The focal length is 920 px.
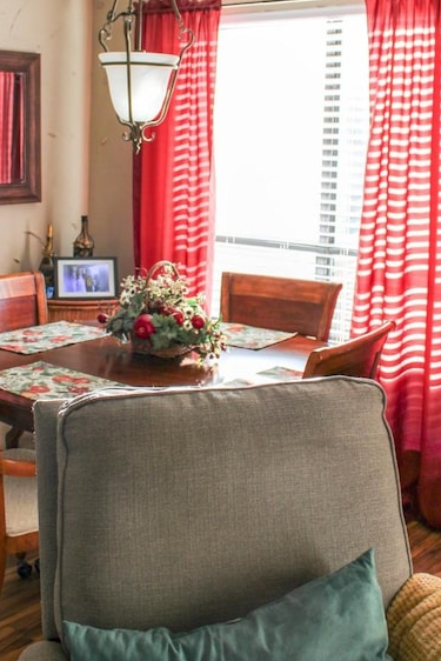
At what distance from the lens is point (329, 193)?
409 centimetres

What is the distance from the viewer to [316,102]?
4.05 m

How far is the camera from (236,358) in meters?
3.10

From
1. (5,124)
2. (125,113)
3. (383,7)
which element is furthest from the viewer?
(5,124)

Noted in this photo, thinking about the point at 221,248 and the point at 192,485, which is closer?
the point at 192,485

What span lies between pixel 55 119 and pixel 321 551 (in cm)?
345

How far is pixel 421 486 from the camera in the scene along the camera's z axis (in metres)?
3.73

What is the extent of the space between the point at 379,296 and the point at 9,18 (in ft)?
7.30

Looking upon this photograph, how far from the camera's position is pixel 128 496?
1.59 metres

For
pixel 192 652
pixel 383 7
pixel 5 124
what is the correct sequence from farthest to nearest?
pixel 5 124 > pixel 383 7 > pixel 192 652

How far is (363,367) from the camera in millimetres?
2824

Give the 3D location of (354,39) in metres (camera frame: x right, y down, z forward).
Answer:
(0.58, -1.25, 3.88)

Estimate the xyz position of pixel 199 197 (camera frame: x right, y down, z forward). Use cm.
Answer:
(-10, -63, 433)

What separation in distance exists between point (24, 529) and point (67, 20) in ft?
9.52

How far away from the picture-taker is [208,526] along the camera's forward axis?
1.63 m

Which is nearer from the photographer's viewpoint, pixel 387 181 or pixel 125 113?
pixel 125 113

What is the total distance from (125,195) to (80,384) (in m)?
2.18

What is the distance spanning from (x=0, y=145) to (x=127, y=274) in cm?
93

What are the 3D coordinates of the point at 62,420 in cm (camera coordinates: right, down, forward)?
(-28, 16, 162)

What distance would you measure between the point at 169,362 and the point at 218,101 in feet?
5.95

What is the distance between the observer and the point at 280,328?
3.65 metres

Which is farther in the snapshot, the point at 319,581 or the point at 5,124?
the point at 5,124

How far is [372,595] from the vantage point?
1.62 metres
